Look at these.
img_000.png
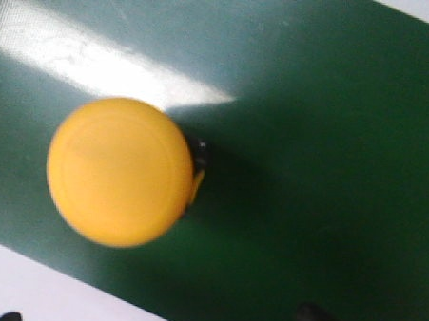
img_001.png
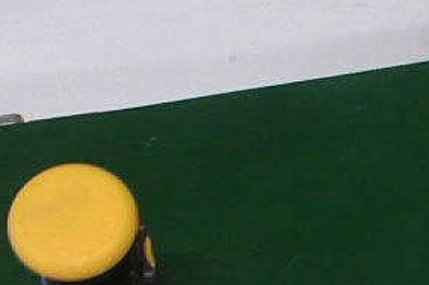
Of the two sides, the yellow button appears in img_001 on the left.
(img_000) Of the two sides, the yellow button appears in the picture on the left.
